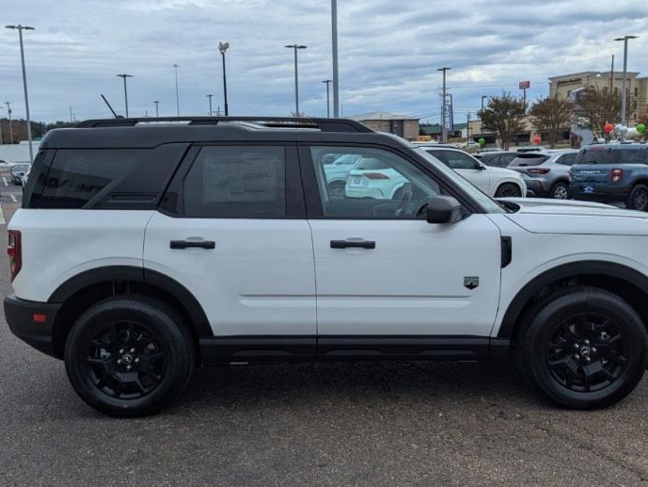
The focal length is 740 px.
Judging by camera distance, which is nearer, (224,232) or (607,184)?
(224,232)

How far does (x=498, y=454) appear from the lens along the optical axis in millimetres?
4112

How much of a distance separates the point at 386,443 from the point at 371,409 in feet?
1.85

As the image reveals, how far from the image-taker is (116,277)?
4.67 meters

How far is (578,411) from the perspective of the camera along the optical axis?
15.6ft

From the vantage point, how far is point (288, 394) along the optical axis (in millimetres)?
5203

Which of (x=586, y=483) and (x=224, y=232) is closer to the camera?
(x=586, y=483)

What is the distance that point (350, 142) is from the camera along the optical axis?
476 cm

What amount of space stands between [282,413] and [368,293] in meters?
0.99

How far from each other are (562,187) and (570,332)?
60.6 ft

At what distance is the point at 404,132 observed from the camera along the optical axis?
75.6 m

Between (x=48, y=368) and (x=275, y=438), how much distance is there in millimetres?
2460

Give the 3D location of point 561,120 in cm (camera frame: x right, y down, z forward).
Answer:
(2381, -1237, 7416)

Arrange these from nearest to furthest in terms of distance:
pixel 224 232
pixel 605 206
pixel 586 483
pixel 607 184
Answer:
pixel 586 483 → pixel 224 232 → pixel 605 206 → pixel 607 184

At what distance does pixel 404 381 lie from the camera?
5444 millimetres

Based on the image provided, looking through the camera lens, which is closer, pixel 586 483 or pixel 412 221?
pixel 586 483

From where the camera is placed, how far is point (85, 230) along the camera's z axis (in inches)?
183

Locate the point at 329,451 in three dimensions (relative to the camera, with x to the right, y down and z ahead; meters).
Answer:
(0.03, 1.19, 4.21)

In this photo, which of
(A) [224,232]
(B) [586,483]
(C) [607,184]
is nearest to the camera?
(B) [586,483]

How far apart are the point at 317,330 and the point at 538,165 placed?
19109 mm

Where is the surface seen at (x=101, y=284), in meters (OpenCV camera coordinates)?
(-1.44, 0.26, 4.82)

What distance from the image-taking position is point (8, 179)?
55.4 meters

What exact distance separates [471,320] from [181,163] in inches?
82.3
